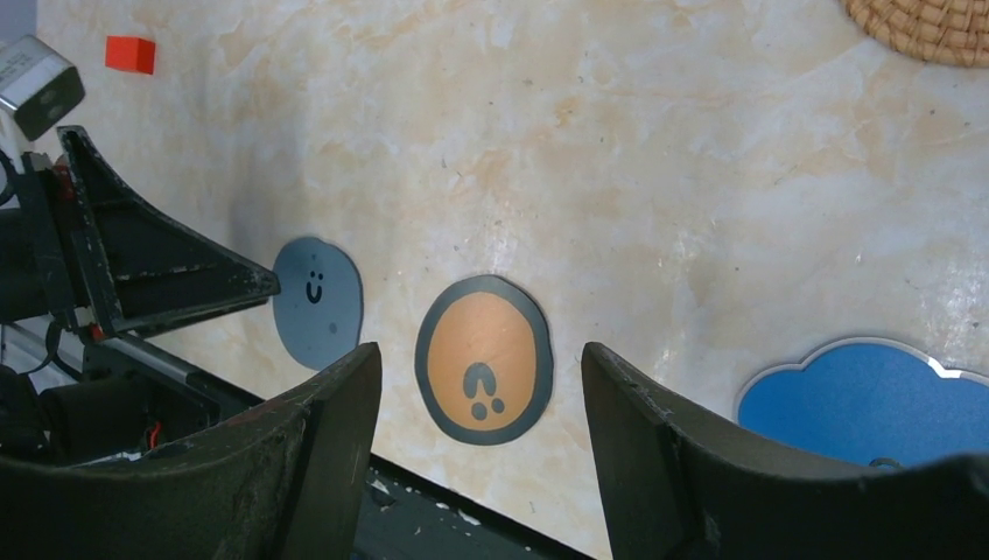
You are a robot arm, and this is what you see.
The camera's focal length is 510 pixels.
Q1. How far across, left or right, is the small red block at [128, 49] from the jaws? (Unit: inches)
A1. Something like 11.4 inches to the left.

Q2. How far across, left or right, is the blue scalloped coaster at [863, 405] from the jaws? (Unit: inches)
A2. Something like 5.6 inches to the right.

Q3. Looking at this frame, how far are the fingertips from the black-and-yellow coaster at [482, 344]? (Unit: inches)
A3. 4.6 inches.

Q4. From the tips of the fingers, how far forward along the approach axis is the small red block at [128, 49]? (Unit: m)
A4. 0.321 metres forward.

